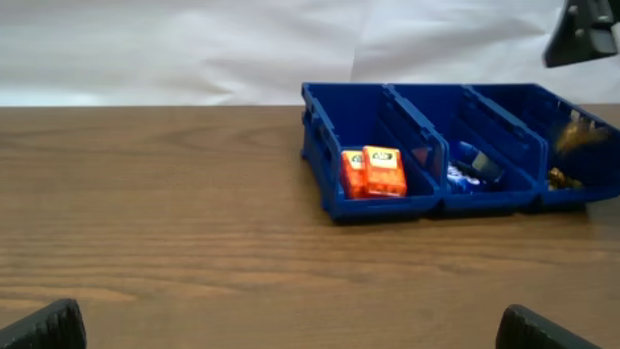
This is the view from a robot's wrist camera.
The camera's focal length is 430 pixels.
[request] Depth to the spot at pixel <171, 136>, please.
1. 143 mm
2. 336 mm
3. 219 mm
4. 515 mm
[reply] 4.
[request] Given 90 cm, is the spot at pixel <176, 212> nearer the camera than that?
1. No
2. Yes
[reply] 2.
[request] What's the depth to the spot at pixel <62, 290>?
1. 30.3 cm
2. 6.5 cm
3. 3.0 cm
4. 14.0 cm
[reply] 1.
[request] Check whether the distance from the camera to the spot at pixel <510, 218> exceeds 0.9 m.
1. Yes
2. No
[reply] 2.
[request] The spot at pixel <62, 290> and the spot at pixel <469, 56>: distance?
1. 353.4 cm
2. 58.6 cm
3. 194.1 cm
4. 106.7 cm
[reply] 2.
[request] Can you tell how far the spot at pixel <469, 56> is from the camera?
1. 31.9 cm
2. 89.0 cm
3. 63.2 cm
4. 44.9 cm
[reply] 3.
